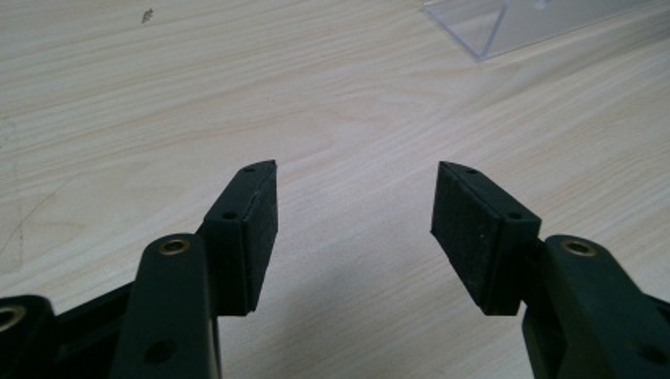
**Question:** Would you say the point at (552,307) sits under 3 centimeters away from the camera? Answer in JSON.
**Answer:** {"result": false}

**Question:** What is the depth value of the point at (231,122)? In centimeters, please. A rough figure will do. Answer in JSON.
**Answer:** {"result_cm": 17}

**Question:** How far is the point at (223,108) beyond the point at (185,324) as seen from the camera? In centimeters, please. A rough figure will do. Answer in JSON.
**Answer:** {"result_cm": 13}

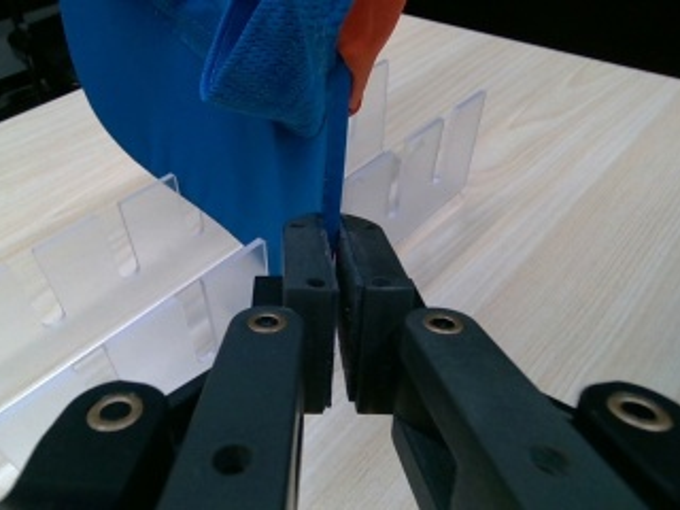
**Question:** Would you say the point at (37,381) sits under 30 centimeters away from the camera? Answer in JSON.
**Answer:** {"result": true}

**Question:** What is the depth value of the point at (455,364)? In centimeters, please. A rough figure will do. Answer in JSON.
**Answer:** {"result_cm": 7}

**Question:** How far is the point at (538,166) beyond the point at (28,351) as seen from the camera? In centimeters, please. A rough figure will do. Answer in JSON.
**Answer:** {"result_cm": 13}

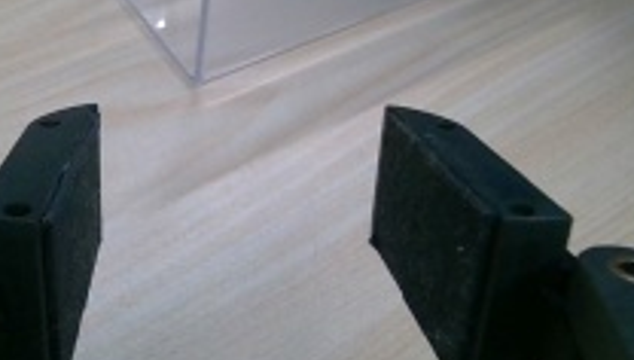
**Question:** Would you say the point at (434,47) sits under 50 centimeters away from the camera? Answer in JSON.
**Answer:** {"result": true}

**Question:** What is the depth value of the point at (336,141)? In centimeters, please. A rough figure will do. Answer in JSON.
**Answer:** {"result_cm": 19}

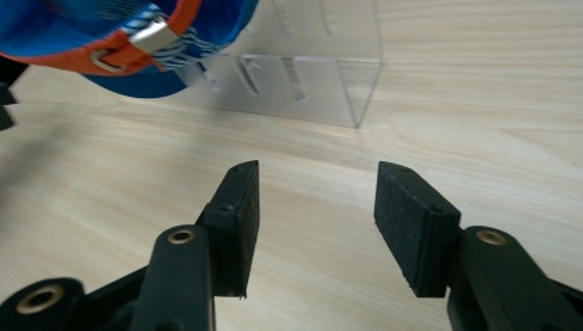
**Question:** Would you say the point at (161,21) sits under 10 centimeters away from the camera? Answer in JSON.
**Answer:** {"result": false}

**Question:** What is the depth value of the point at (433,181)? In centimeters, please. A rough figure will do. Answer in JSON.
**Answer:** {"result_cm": 18}

